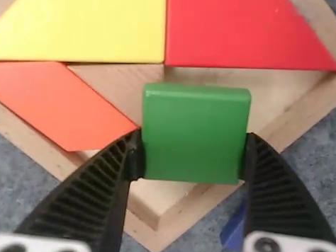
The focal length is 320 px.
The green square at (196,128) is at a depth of four inches.
